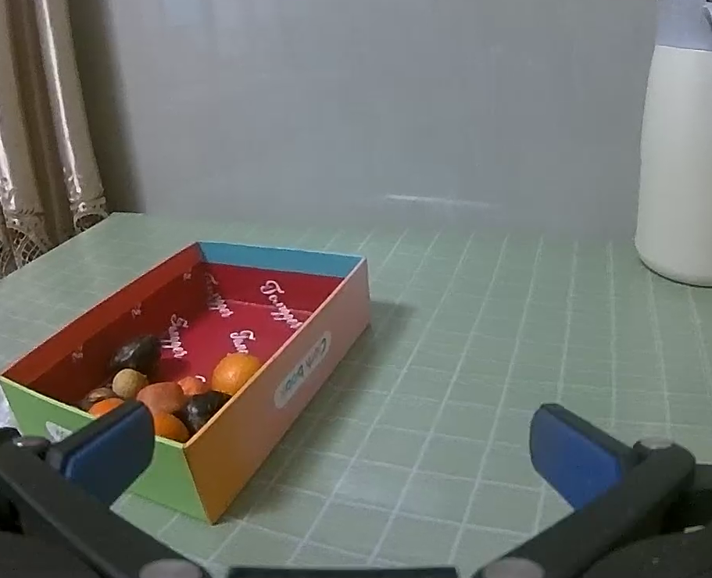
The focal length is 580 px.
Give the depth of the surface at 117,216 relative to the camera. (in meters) Around 0.819 m
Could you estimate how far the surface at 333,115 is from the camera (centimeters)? Around 69.3 cm
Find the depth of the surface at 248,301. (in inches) Around 20.5 in
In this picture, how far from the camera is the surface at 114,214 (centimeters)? Around 82.7 cm
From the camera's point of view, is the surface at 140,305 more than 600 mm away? Nope
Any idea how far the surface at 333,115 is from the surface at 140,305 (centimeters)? Around 36.2 cm
